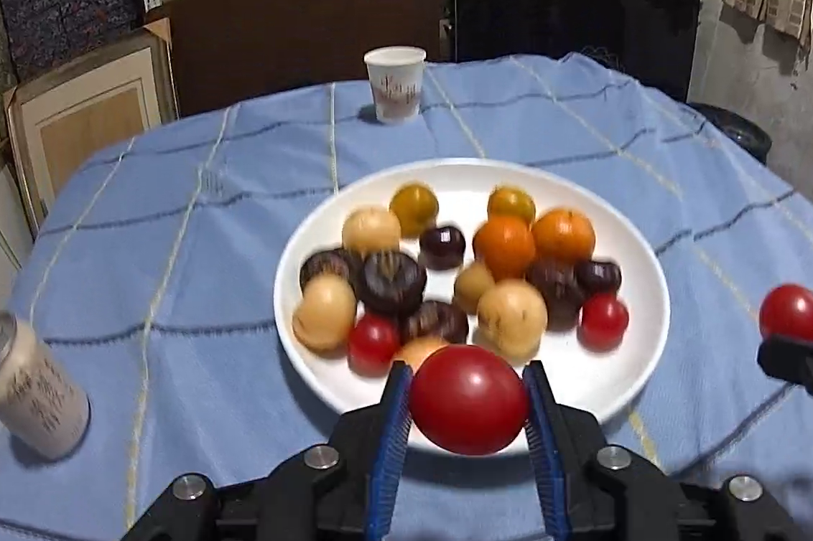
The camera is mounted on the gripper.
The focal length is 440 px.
If the two objects were slid sideways until they lined up along the camera's line of sight, which would block the other from view, the paper cup or the red tomato @ (465, 397)?
1. the red tomato
2. the paper cup
1
If the rule is 'grab the red tomato @ (465, 397) unless it is farther from the camera than the paper cup', should the red tomato @ (465, 397) be grabbed?
1. yes
2. no
1
If both were equally far from the lens, would the red tomato @ (465, 397) block more of the view behind it than the paper cup?
1. yes
2. no
2
